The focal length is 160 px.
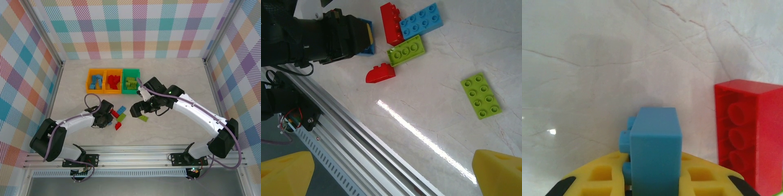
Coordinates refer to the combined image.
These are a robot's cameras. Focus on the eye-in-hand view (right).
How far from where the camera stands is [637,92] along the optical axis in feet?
0.29

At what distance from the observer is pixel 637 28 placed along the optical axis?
0.08 meters

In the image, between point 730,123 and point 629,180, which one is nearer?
point 629,180

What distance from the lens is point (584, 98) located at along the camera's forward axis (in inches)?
3.18

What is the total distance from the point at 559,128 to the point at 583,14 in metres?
0.06

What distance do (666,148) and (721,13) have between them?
8.3 centimetres

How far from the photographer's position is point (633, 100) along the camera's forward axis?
0.289 ft

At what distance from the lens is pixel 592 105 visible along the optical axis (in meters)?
0.08

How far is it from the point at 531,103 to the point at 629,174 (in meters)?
0.06

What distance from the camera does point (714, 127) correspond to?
108 mm

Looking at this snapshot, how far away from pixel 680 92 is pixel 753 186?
0.06 metres

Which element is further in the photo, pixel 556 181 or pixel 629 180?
pixel 556 181

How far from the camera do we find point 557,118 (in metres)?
0.08

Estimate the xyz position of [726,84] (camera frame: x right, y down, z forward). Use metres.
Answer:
(0.046, -0.008, 0.096)

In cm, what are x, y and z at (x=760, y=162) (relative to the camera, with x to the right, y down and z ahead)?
(5.7, 3.3, 8.2)

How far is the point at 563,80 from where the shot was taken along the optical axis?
0.08 m

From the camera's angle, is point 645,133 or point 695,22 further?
point 695,22
